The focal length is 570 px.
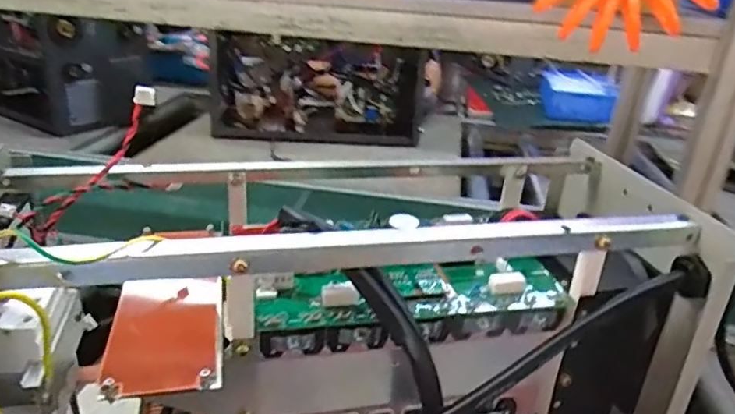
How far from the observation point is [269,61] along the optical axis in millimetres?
1512

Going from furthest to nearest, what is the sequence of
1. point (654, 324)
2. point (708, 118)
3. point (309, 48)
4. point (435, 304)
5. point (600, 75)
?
point (600, 75) > point (309, 48) > point (708, 118) > point (654, 324) > point (435, 304)

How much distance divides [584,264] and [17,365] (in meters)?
0.33

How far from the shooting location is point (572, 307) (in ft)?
1.22

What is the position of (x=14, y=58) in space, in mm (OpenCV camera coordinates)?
(-960, -405, 1576)

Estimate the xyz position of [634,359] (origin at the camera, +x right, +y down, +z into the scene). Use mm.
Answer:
(194, 111, 414)

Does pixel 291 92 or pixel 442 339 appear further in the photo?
pixel 291 92

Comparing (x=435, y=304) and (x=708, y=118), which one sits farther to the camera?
(x=708, y=118)

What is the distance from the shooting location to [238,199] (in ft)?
1.34

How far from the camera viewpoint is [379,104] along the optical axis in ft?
4.96

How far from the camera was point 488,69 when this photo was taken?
2.36m

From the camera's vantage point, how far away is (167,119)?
67.56 inches

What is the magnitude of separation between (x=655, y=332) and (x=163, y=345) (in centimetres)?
34.3

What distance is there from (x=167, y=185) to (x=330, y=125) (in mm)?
1212

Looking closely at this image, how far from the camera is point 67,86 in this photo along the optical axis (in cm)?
136.7

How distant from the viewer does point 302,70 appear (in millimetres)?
1509

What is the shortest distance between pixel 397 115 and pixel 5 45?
40.87 inches

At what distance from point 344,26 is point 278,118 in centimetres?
82.0

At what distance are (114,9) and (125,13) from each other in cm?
1.5

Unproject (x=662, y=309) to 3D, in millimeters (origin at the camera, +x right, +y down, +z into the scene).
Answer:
(206, 71, 398)

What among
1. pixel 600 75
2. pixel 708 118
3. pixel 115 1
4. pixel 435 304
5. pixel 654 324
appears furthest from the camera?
pixel 600 75

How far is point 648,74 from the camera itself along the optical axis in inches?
38.79

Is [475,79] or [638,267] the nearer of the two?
[638,267]
